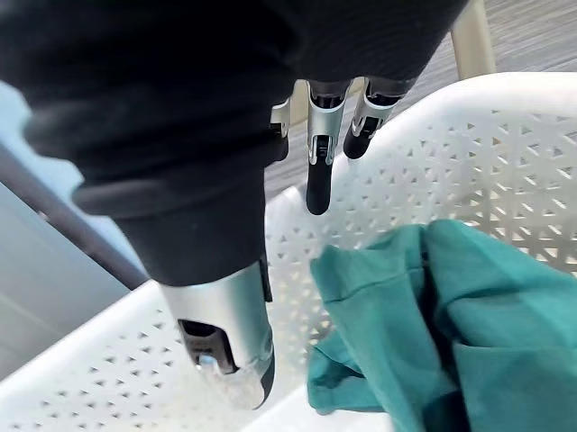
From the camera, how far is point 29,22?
3.2 centimeters.
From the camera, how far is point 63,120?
3.9 centimeters.
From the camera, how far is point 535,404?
8.6 centimeters.
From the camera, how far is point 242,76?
4.0 centimeters.
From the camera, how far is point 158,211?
4.5 centimeters.
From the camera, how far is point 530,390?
8.7 centimeters.
